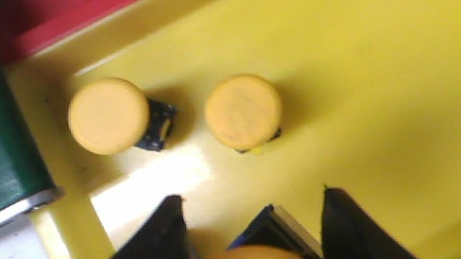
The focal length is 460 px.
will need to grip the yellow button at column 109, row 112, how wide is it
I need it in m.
Close to 0.039 m.
